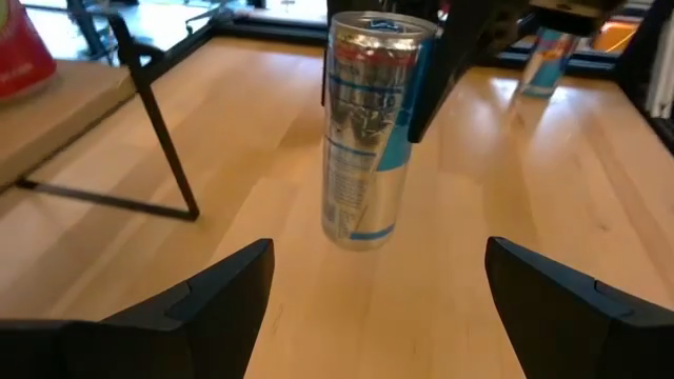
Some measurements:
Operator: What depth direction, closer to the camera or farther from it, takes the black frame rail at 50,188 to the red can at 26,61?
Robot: Closer.
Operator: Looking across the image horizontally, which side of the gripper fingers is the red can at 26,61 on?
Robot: Left.
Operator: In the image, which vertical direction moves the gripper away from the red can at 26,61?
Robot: Down.
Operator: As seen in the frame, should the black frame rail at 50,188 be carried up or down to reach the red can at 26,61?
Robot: Up.
